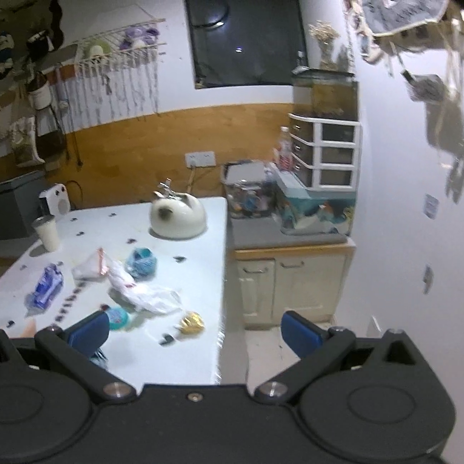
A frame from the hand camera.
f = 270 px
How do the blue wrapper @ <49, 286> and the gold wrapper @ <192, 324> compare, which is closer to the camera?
the gold wrapper
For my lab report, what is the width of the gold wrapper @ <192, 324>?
about 4.5 cm
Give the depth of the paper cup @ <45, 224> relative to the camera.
about 73.1 cm
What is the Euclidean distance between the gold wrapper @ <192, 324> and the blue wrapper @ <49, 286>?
about 35.7 cm
